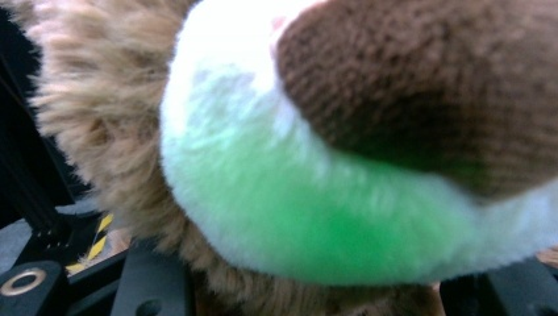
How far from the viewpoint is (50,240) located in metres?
1.253

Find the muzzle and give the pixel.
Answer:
[277, 198]

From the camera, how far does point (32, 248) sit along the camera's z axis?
1.231 metres

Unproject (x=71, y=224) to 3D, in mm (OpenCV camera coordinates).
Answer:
(-984, 313, 1345)

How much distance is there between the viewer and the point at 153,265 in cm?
7.1

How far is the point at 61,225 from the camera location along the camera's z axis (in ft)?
4.193

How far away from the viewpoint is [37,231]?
1236mm

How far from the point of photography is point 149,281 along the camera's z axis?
2.67 inches

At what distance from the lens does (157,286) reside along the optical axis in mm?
67

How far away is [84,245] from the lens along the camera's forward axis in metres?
1.261

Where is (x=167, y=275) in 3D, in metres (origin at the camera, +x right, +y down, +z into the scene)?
(-0.027, 0.029, 0.069)
